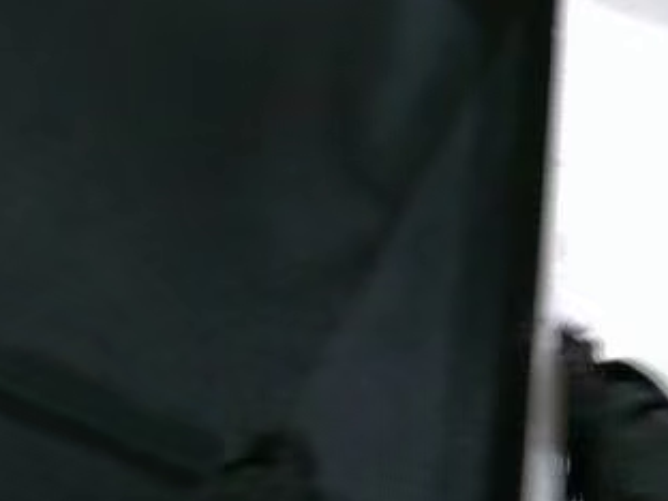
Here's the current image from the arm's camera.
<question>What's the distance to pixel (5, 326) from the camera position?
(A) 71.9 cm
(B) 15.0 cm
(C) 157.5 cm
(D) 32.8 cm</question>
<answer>(B) 15.0 cm</answer>
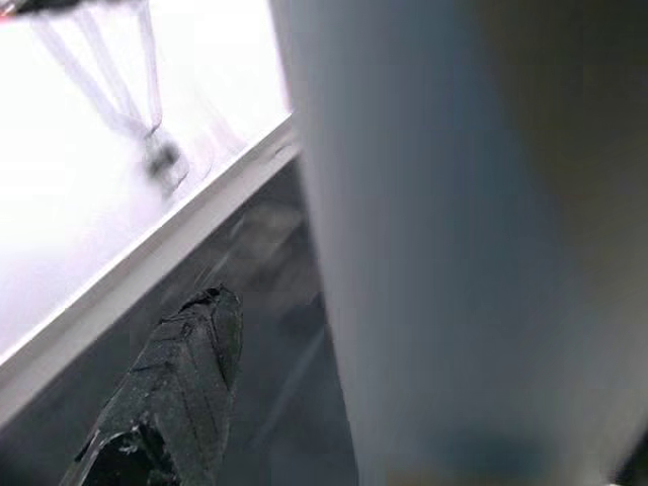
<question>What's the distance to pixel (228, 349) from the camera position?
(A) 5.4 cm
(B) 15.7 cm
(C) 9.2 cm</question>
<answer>(C) 9.2 cm</answer>
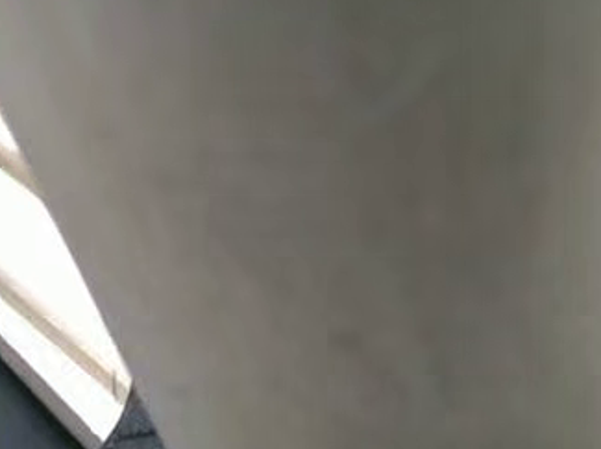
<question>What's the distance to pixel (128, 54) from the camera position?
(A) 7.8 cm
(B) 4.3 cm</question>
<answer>(B) 4.3 cm</answer>
